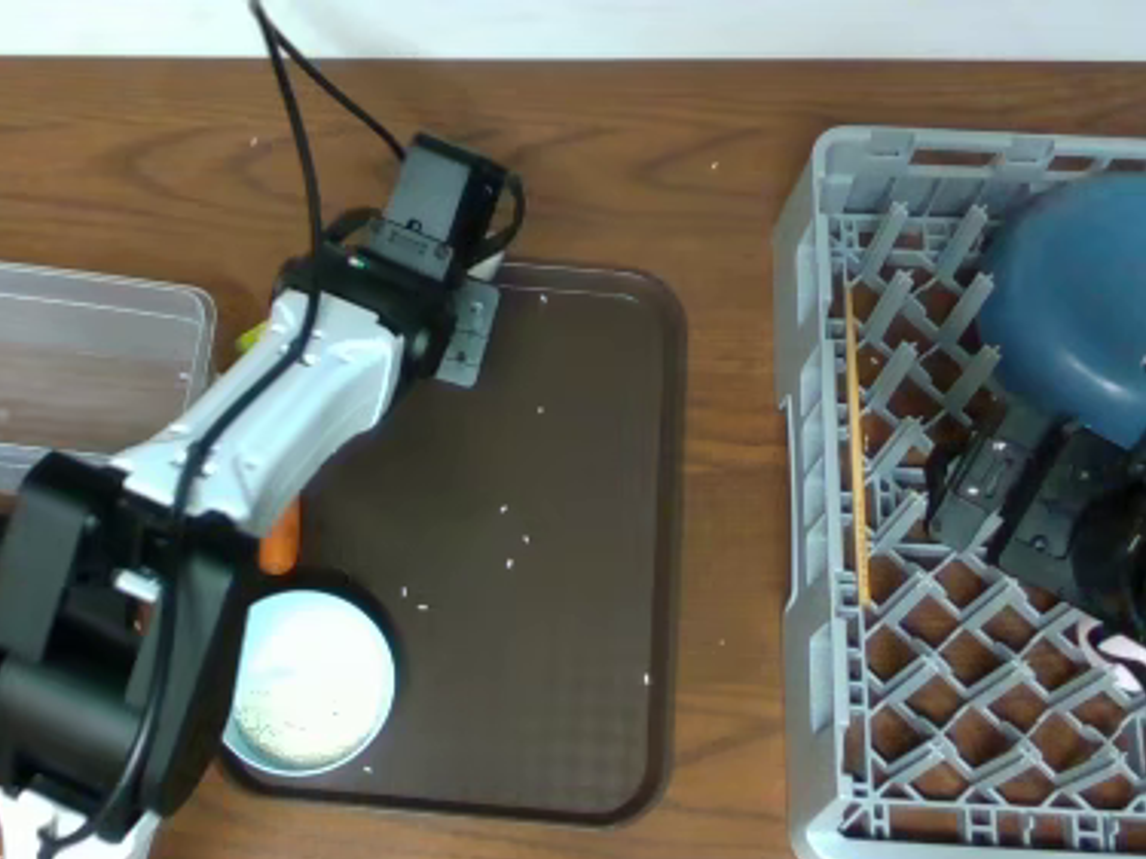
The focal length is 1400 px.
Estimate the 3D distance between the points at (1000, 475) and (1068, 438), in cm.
3.2
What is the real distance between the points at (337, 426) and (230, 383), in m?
0.061
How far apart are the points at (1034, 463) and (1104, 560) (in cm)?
5.7
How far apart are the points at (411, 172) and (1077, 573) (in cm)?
37.1
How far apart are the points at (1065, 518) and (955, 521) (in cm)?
4.4
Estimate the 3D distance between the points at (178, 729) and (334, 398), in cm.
17.4
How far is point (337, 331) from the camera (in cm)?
63.7
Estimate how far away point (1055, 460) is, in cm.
56.4
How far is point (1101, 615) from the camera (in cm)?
58.0
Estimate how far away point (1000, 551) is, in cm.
57.2
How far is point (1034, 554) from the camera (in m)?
0.573
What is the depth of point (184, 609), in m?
0.509
